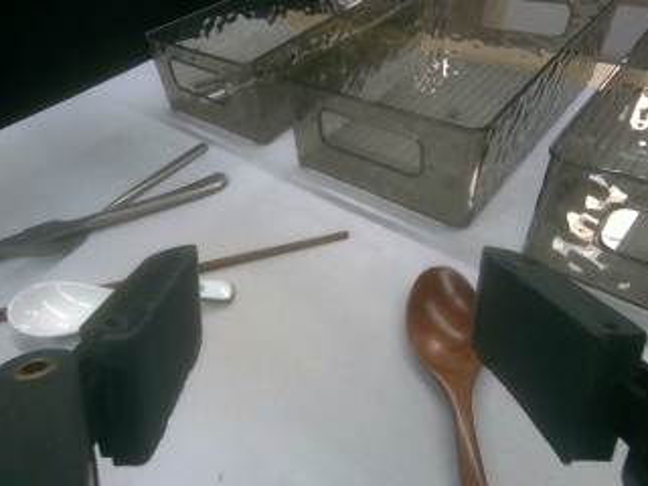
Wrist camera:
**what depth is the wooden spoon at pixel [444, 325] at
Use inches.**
approx. 9.1 inches

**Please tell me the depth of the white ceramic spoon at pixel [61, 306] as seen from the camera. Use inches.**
approx. 10.4 inches

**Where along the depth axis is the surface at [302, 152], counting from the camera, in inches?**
approx. 14.0 inches

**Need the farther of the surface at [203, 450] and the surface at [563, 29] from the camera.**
the surface at [563, 29]

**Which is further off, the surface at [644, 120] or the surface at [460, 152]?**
the surface at [644, 120]

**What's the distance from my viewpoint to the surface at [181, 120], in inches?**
approx. 17.4 inches

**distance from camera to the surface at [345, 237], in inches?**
approx. 12.0 inches

